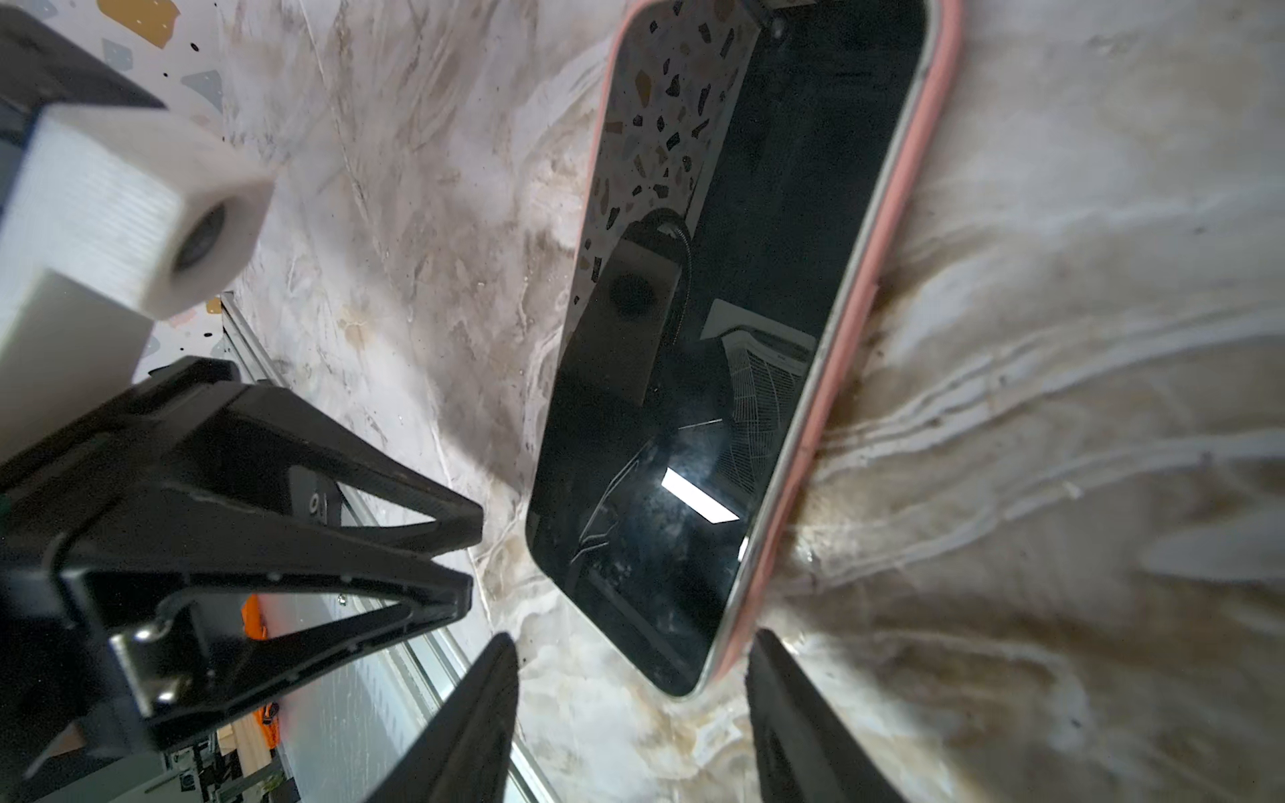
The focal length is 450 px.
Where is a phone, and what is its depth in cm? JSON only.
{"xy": [769, 112], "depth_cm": 8.4}
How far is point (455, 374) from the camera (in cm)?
20.0
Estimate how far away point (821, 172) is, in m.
0.08
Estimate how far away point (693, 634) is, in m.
0.10
